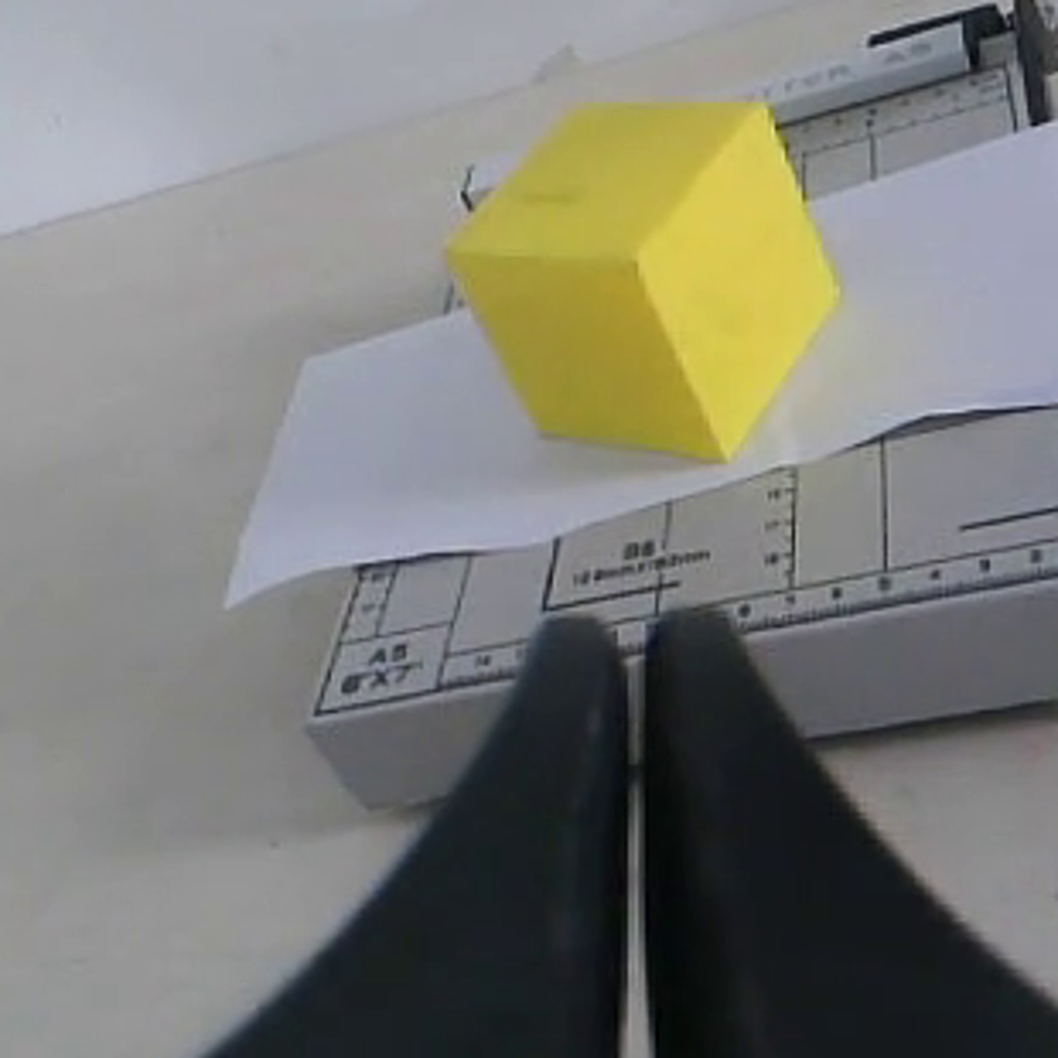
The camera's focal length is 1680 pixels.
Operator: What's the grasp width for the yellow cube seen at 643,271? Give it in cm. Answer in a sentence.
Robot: A grasp on the yellow cube seen at 643,271 requires a jaw opening of about 8.1 cm.
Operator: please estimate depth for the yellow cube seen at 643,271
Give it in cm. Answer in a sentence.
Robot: From where the picture was taken, the yellow cube seen at 643,271 is about 35.6 cm away.
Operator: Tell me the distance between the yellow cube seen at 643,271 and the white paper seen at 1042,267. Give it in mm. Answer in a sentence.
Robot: Measured point to point, the yellow cube seen at 643,271 and the white paper seen at 1042,267 are 103 mm apart.
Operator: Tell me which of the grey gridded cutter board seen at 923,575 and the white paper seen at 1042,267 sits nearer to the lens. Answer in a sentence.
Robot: Out of the grey gridded cutter board seen at 923,575 and the white paper seen at 1042,267, closest to the camera is the grey gridded cutter board.
